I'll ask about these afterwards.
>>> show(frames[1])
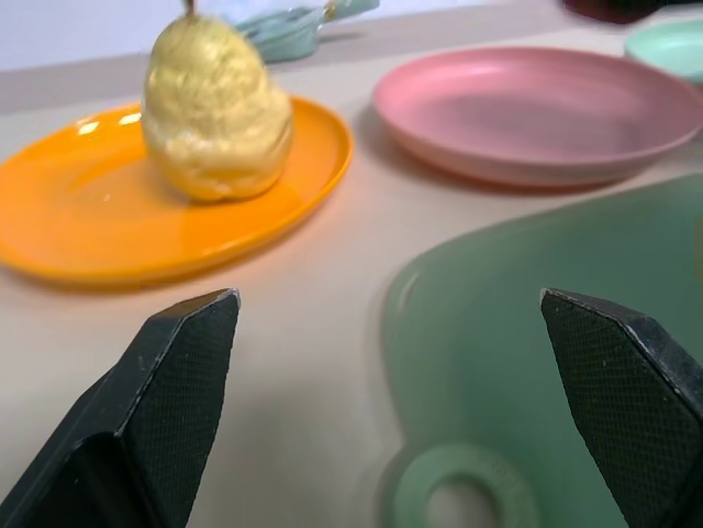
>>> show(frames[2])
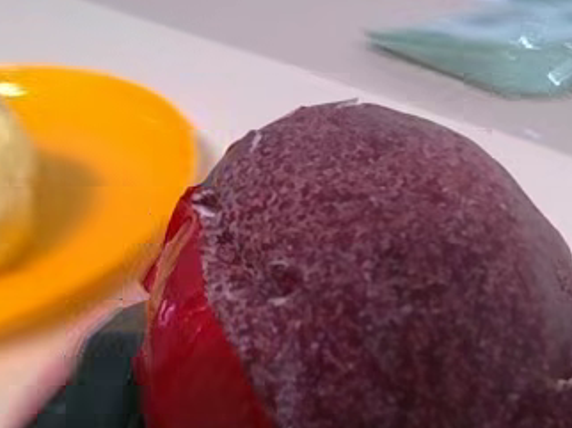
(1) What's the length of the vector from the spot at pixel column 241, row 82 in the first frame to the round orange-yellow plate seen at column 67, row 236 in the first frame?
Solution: 11 cm
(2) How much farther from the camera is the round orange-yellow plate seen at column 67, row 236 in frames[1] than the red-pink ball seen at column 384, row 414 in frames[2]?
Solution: 15 cm
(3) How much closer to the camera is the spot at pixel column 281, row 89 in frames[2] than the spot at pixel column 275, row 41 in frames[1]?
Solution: 7 cm
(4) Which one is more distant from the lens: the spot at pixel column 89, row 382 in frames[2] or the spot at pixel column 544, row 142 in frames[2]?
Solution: The spot at pixel column 544, row 142 in frames[2]
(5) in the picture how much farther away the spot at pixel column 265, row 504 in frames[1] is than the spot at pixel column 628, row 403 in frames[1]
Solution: 4 cm
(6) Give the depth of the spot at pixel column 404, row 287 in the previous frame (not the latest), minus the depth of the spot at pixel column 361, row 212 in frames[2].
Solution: 10 cm
